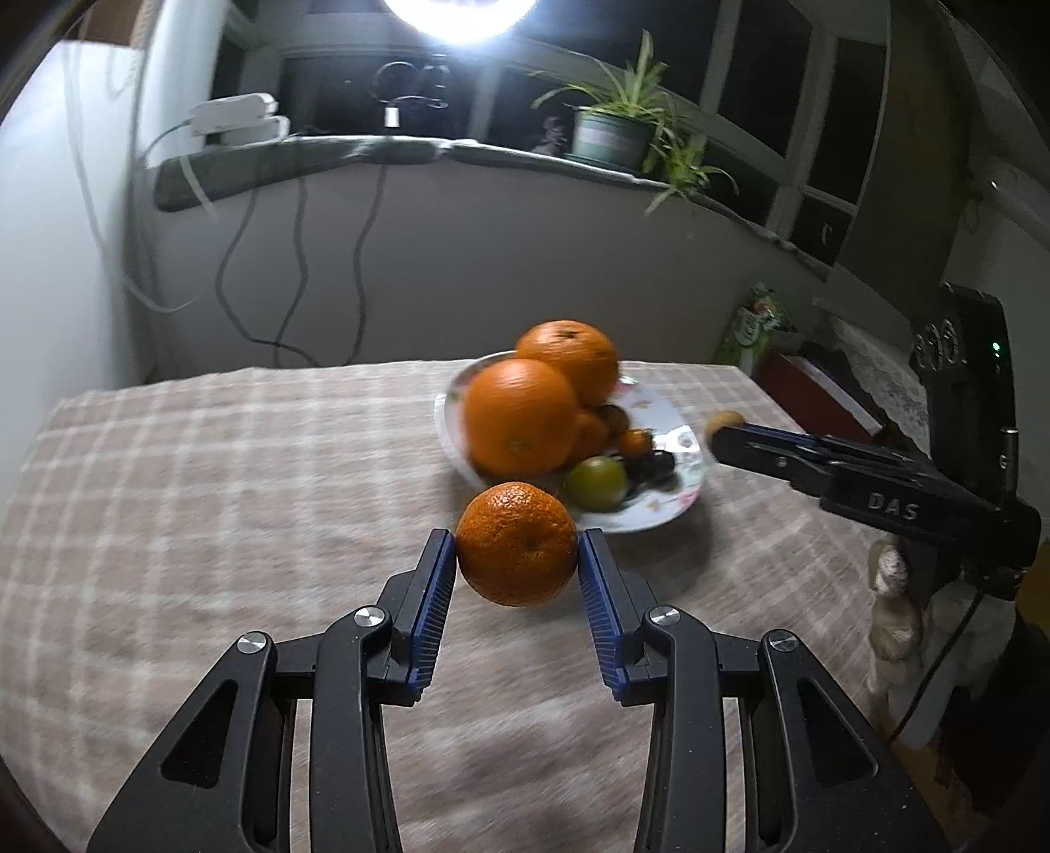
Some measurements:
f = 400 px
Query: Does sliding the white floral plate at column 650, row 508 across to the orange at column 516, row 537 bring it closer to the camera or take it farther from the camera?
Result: Closer
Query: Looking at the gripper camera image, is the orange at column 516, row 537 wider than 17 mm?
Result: Yep
